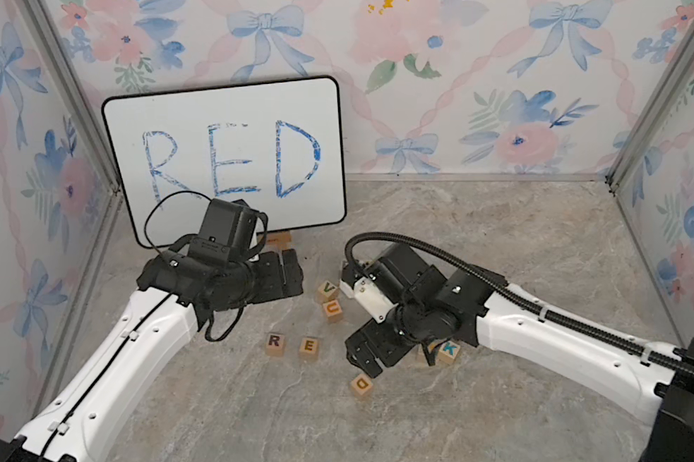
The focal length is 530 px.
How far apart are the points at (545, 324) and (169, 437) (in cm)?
63.8
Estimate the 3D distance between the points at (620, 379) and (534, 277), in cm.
61.5
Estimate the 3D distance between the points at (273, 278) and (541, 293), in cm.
59.3
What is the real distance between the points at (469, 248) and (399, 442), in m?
0.434
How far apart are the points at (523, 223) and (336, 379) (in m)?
0.549
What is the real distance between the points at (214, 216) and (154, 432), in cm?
46.4
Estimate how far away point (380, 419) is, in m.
0.885
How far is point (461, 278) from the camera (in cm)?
59.7
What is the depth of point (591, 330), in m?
0.507
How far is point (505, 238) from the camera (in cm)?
113.4
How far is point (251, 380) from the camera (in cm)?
92.6
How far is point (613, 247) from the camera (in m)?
1.110
